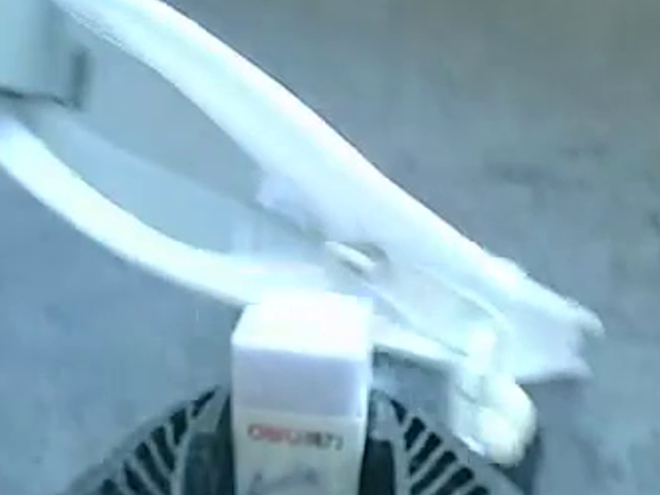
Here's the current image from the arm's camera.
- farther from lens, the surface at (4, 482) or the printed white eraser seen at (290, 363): the surface at (4, 482)
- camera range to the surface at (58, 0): 167 mm
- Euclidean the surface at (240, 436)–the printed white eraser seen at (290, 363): 13 mm
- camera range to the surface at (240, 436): 117 mm
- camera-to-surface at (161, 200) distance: 182 mm
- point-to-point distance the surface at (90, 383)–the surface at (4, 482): 48 mm
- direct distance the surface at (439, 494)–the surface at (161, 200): 99 mm
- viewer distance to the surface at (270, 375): 114 mm
